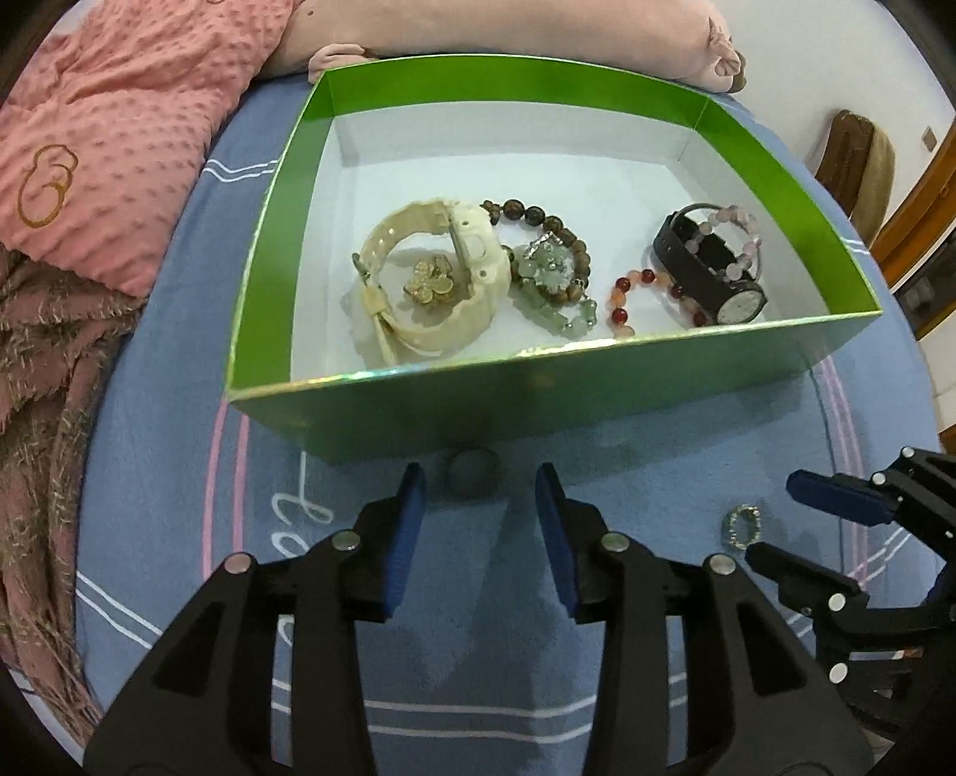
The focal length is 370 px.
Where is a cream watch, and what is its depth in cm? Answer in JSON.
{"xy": [479, 252], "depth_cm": 12.7}
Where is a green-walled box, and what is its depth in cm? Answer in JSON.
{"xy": [609, 149], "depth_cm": 22.4}
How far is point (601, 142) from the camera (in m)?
0.219
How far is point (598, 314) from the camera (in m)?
0.166
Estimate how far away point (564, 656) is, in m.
0.106
